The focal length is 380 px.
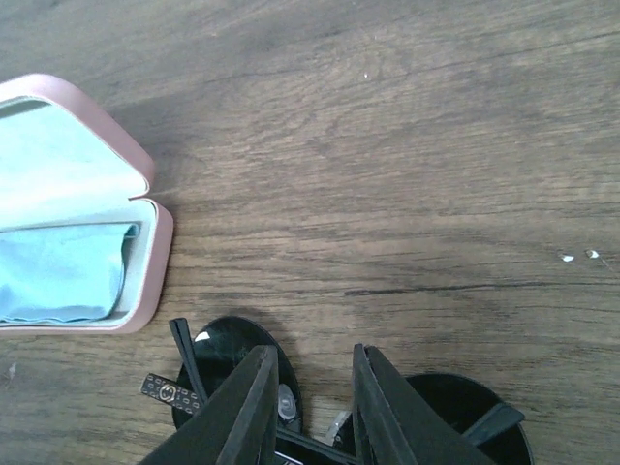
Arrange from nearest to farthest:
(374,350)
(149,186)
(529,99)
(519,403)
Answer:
(374,350)
(519,403)
(529,99)
(149,186)

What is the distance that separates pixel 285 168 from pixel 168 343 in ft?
0.34

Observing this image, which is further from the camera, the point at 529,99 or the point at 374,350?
the point at 529,99

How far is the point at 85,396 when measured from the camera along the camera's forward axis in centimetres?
18.1

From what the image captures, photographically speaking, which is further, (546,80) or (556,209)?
(546,80)

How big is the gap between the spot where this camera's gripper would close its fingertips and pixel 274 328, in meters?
0.07

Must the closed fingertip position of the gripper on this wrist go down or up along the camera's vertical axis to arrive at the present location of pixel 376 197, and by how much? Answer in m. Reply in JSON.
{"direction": "up", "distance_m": 0.050}

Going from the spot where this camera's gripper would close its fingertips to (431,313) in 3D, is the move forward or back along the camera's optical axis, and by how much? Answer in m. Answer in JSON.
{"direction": "forward", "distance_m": 0.048}

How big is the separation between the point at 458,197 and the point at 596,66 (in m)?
0.08

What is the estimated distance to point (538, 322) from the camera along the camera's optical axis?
130 mm

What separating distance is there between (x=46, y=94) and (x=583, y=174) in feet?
0.69

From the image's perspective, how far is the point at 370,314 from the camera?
5.93 inches

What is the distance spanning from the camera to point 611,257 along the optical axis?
130 millimetres

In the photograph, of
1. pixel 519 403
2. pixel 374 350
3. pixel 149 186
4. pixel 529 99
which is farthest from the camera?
pixel 149 186

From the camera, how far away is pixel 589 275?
13.0 cm

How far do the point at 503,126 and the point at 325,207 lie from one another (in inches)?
3.34

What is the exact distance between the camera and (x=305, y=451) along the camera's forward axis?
13.4 cm

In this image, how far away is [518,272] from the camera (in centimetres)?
13.8

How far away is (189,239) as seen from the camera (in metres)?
0.20

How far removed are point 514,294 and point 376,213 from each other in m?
0.06

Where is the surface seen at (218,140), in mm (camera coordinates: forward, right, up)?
(219, -52, 53)

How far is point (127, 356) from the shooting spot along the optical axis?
0.18m

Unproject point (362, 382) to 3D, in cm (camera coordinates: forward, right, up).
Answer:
(8.3, 1.2, -3.3)

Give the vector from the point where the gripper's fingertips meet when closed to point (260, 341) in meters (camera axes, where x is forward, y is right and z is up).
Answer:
(0.061, -0.021, -0.011)

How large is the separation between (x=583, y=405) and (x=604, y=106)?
0.12 m

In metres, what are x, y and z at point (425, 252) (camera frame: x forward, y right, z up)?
(0.153, 0.048, -0.008)
